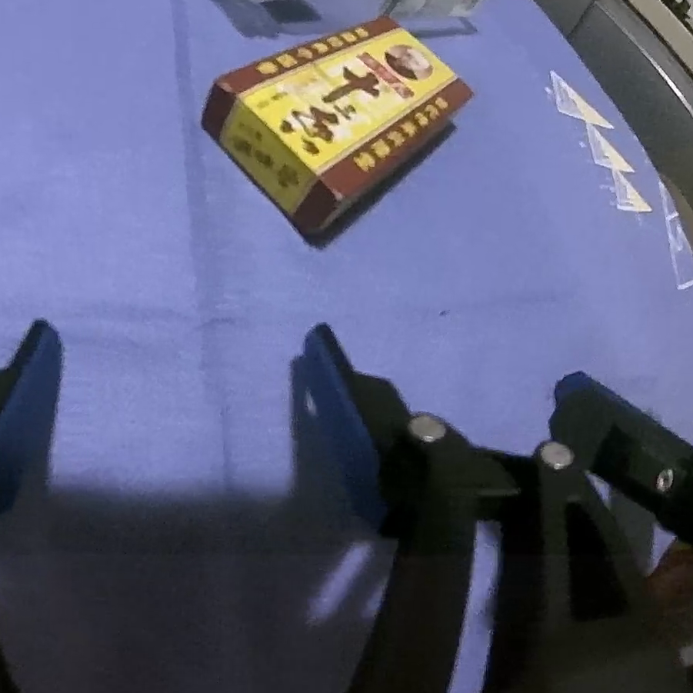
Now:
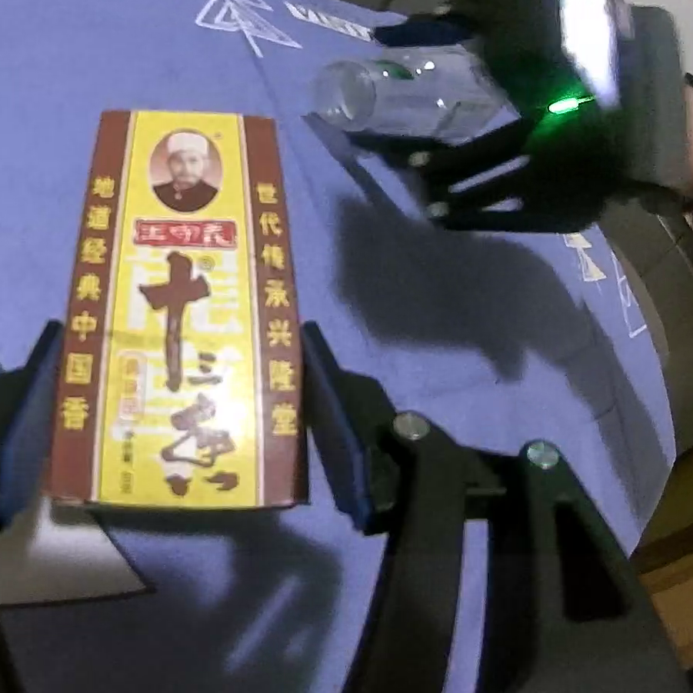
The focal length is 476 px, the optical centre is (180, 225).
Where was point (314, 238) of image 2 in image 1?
[169, 106]
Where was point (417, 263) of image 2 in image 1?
hidden
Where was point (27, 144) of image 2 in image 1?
out of view
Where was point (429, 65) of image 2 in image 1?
out of view
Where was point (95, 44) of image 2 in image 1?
out of view
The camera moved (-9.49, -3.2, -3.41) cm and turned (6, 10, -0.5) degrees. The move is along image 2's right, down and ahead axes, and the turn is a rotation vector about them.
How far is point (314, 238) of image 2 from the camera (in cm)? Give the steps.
Same point in image 1: (169, 106)
Lens distortion: small
Corrected for the turn = (169, 106) rotated by (-6, -10, 0.5) degrees = (87, 156)
Parallax in x = 87 − 314 = -227 px
Pixels from centre = 87 − 180 = -93 px
Depth = (focal length × move right − pixels from centre × move ahead) / parallax = (476 × (-9.49) − (-93) × (-3.41)) / (-227) = (-4517.24 − 317.13) / (-227) = -4834.37 / (-227) = 21.3 cm
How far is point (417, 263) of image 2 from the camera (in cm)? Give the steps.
Same point in image 1: hidden, so can't triangulate
Estimated depth ≈ 22.6 cm
